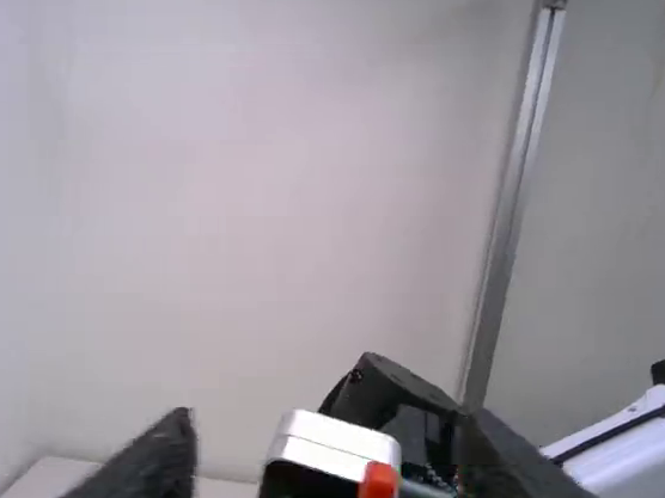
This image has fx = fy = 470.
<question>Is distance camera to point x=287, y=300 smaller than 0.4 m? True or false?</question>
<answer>false</answer>
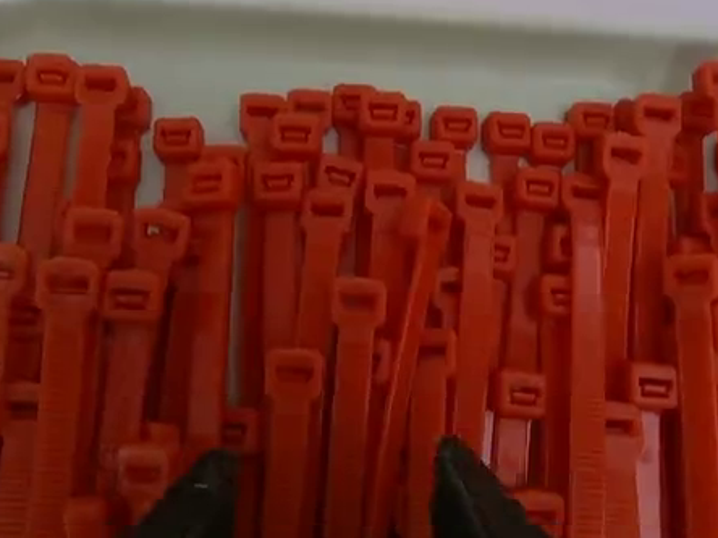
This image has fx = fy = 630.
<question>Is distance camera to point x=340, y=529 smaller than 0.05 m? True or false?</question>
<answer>false</answer>
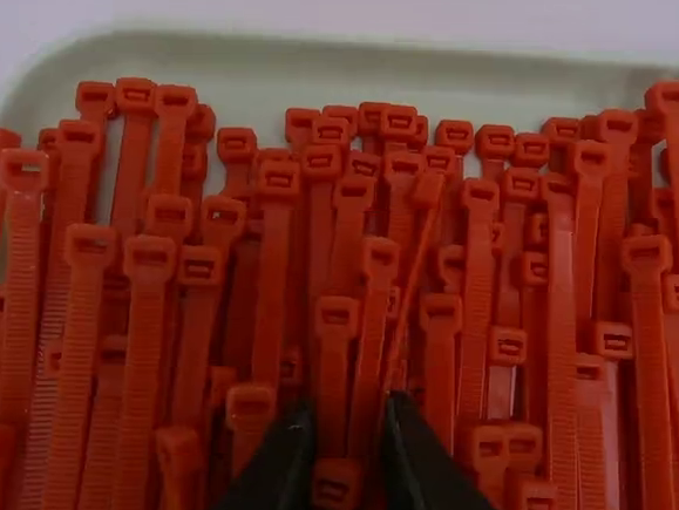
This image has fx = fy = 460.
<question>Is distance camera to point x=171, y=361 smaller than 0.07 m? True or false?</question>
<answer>false</answer>
